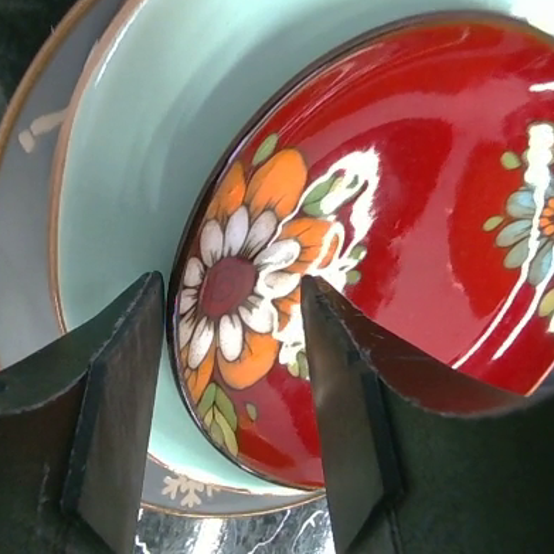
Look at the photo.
- If the robot must leave behind whichever item appears nearer the top of the photo, which of the flower located at (237,302) or the snowflake does it take?
= the snowflake
- Suppose the snowflake moved straight down the image without any sideways drift. Would it end up in the left half of the frame?
= yes
